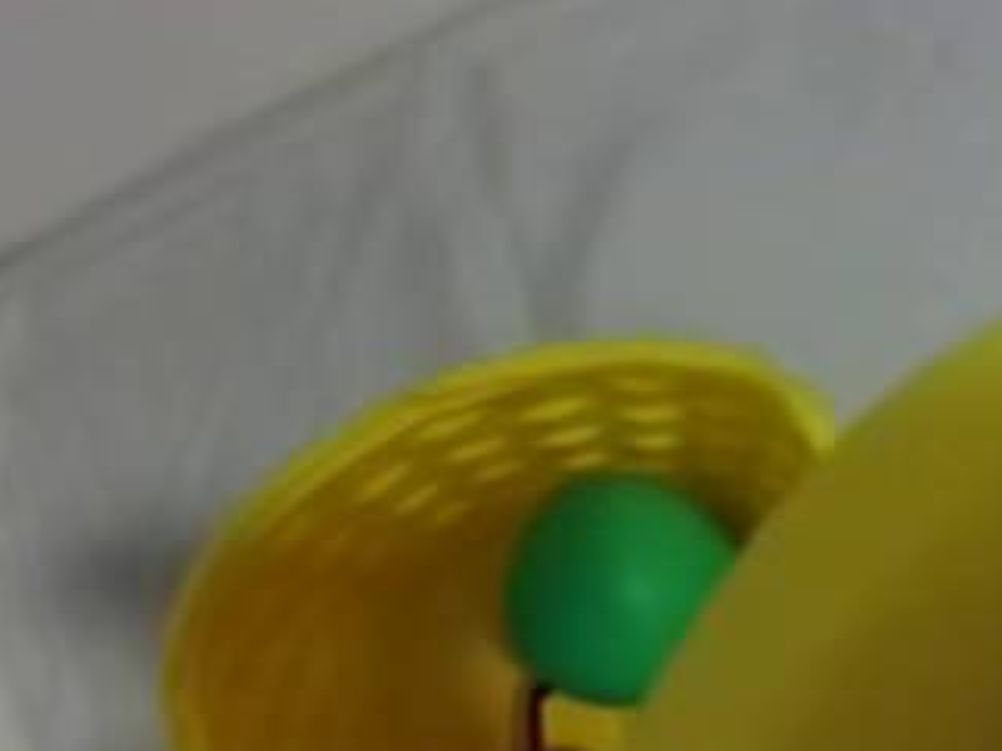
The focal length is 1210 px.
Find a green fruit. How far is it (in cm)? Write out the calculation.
Pixel: (625, 553)
Opposite edges: (539, 681), (669, 484)
Size in the image = √((669 − 539)² + (681 − 484)²) = 236 px
True size ≈ 6.8 cm
Distance = focal length × true size ÷ size in the image = 1210 × 6.8 ÷ 236 = 34.9 cm
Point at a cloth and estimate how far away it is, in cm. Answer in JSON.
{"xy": [798, 147], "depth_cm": 39.5}
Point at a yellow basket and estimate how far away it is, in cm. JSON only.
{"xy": [342, 678], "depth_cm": 33.6}
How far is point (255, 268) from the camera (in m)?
0.438
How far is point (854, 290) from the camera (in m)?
0.388
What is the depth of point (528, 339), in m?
0.412
